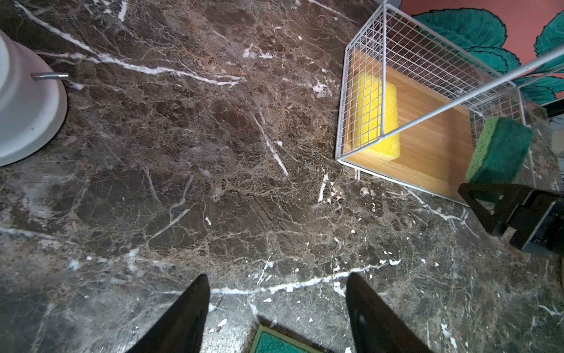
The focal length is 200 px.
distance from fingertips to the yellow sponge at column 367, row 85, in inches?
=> 11.6 in
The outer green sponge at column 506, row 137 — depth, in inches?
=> 11.1 in
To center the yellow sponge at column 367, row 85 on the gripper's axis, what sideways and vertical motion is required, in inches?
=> Right 5.3 in, up 2.4 in
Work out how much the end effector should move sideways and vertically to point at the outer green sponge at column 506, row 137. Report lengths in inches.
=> Right 12.9 in, up 0.0 in
